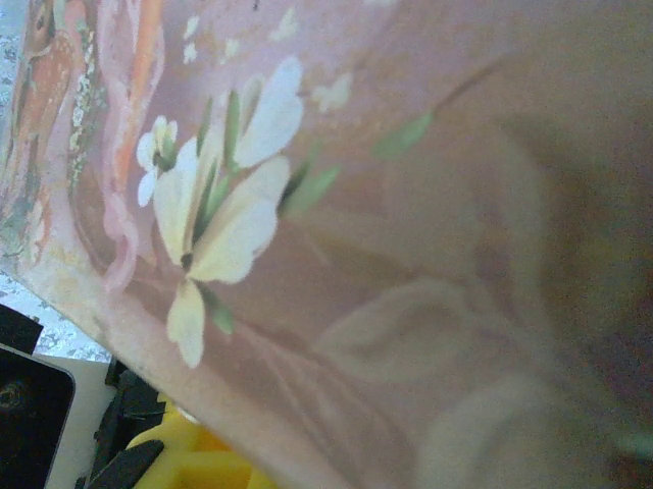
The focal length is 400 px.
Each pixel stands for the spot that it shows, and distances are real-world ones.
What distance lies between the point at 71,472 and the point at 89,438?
1.1 cm

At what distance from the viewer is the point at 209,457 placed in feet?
0.194

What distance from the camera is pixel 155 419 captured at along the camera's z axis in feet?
0.450

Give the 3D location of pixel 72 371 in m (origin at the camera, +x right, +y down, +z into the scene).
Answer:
(-0.092, 0.046, 0.142)

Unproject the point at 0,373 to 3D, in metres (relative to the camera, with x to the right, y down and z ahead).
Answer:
(-0.089, 0.035, 0.107)

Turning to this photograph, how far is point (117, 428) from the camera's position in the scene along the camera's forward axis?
0.137 metres

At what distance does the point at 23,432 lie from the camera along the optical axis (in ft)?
0.358

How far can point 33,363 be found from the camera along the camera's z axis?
0.382ft

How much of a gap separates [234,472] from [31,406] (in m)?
0.090

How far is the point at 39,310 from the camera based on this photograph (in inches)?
23.08

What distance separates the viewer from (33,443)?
111 millimetres

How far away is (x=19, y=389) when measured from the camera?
0.111 metres

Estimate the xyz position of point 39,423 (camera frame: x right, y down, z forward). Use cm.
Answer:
(-8.3, 5.1, 11.3)

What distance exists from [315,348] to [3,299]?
2.230ft

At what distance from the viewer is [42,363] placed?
0.392 feet
